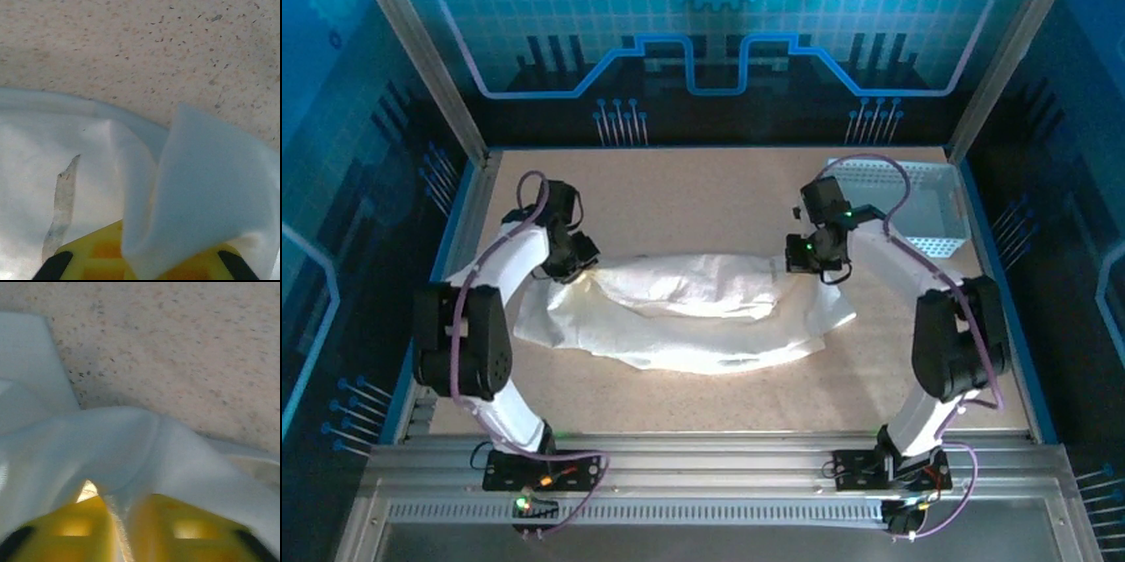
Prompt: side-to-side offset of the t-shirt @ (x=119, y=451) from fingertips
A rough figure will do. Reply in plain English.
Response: The left-right offset of the t-shirt @ (x=119, y=451) with respect to the end effector is 0.01 m left.

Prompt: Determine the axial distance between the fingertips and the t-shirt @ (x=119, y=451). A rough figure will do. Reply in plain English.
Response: Counting only the direction the gripper points, the t-shirt @ (x=119, y=451) is ahead of the jaw tips by 0.05 m.

